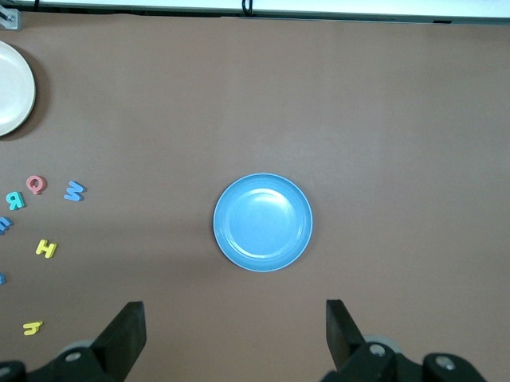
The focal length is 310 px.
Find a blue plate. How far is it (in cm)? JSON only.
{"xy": [263, 212], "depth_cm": 63.2}
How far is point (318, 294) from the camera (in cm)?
64.0
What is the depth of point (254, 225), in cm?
63.3
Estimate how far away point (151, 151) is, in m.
0.63
